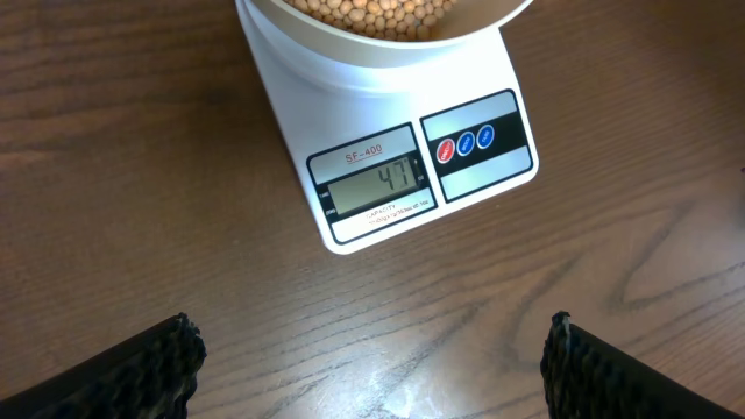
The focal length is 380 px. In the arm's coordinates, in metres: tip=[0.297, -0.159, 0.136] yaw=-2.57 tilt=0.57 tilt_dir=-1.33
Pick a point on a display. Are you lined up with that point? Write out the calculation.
Display: at (384, 180)
Where the gripper would land: (326, 281)
Gap right in the picture ≈ 0.032 m
Gap up in the picture ≈ 0.061 m
Picture right, in the arm's axes = (cos(yaw), sin(yaw)) = (cos(-2.57), sin(-2.57)) = (-0.841, -0.541)
Picture up, in the arm's axes = (-sin(yaw), cos(yaw)) = (0.541, -0.841)
Move = gap right × picture right + gap up × picture up = 0.032 × (-0.841, -0.541) + 0.061 × (0.541, -0.841) = (0.006, -0.069) m
Goal = tip + move = (0.297, -0.159) + (0.006, -0.069) = (0.303, -0.228) m
Distance to move = √(0.006² + (-0.069)²) = 0.069 m
Lined up (within 0.02 m)? 0.069 ≥ 0.02, so no
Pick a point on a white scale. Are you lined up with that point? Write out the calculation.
White scale: at (410, 135)
Where the gripper would land: (326, 281)
Gap right in the picture ≈ 0.047 m
Gap up in the picture ≈ 0.089 m
Picture right, in the arm's axes = (cos(yaw), sin(yaw)) = (cos(-2.57), sin(-2.57)) = (-0.841, -0.541)
Picture up, in the arm's axes = (-sin(yaw), cos(yaw)) = (0.541, -0.841)
Move = gap right × picture right + gap up × picture up = 0.047 × (-0.841, -0.541) + 0.089 × (0.541, -0.841) = (0.009, -0.100) m
Goal = tip + move = (0.297, -0.159) + (0.009, -0.100) = (0.306, -0.259) m
Distance to move = √(0.009² + (-0.100)²) = 0.100 m
Lined up (within 0.02 m)? 0.100 ≥ 0.02, so no
